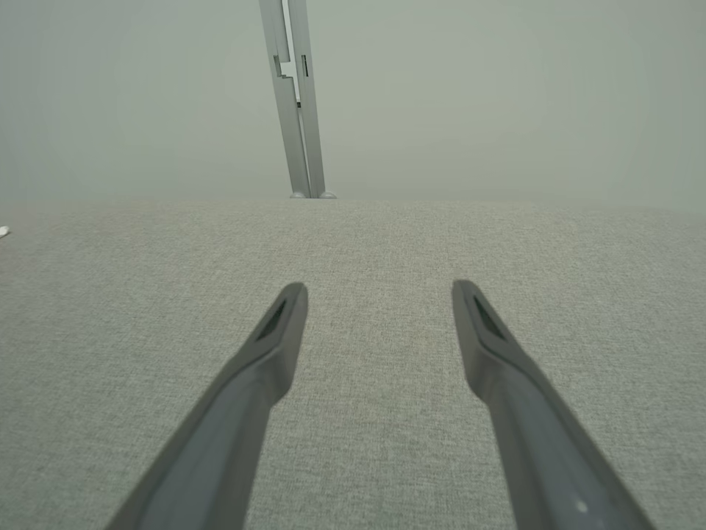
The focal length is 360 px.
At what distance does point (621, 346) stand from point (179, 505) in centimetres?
26.4

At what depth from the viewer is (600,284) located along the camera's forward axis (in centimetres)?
27.9

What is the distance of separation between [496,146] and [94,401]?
2.357 ft

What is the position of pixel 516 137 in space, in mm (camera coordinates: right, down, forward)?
(314, -244, 685)

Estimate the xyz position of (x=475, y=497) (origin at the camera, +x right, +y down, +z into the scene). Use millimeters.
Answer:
(56, 106, 163)

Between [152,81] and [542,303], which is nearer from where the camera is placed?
[542,303]

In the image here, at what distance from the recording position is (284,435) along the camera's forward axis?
7.55 inches

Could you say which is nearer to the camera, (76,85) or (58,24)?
(58,24)

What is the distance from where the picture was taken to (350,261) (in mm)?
316

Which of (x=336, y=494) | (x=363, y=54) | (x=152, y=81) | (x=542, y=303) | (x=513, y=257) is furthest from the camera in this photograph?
(x=152, y=81)

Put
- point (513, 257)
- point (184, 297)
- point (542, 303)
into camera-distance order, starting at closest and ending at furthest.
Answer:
point (542, 303), point (184, 297), point (513, 257)

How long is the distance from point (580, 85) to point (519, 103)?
106 mm

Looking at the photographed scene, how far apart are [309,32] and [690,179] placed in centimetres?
78.7

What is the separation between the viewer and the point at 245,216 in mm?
418

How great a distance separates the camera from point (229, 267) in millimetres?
317

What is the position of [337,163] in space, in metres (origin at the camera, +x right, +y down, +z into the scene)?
(-0.031, -0.210, 0.761)

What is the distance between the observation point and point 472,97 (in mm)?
656

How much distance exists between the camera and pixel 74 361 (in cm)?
24.1

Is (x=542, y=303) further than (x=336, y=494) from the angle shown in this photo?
Yes

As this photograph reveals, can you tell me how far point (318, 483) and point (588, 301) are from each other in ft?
0.740

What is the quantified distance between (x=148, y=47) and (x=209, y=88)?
0.420 feet

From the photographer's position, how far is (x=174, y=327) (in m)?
0.259

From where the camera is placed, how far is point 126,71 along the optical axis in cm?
70.8
